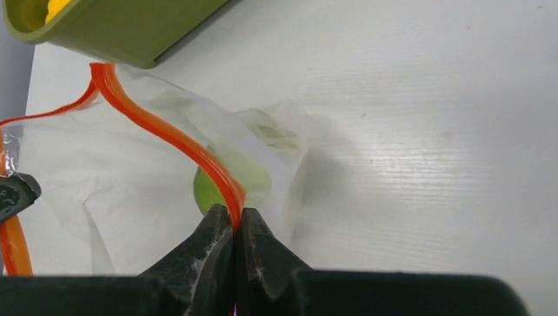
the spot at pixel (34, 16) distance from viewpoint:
17in
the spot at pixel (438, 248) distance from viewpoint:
13in
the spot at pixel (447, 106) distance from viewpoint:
14in
